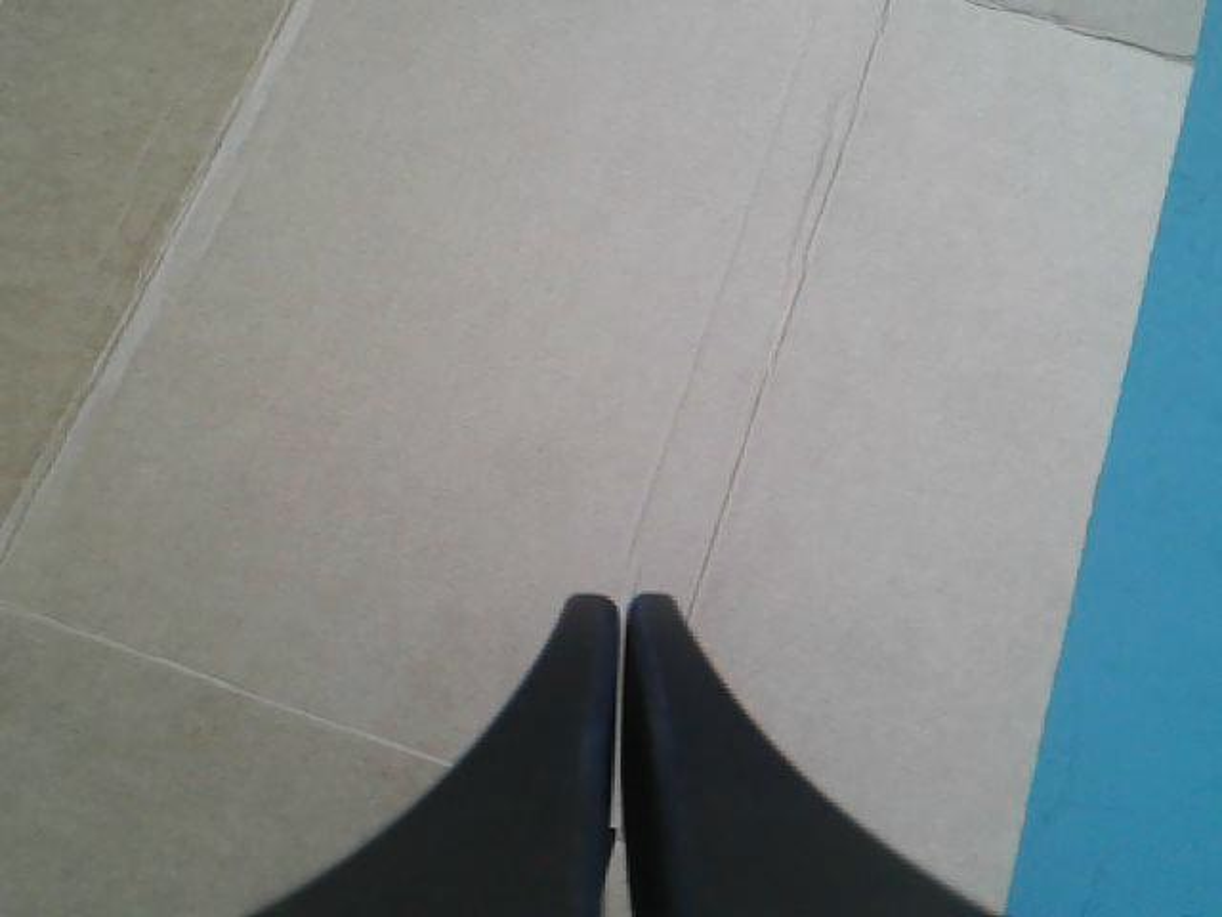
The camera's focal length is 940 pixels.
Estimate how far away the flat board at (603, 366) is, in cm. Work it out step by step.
Actual size ≈ 28.3 cm
Opposite edges: (163, 265), (1095, 480)
Size in pixels = √((1095 - 163)² + (480 - 265)²) = 956 px
Depth = focal length × actual size / size in pixels = 940 × 28.3 / 956 = 27.8 cm
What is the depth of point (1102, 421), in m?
0.28
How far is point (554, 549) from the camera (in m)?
0.27
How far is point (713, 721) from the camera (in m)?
0.09
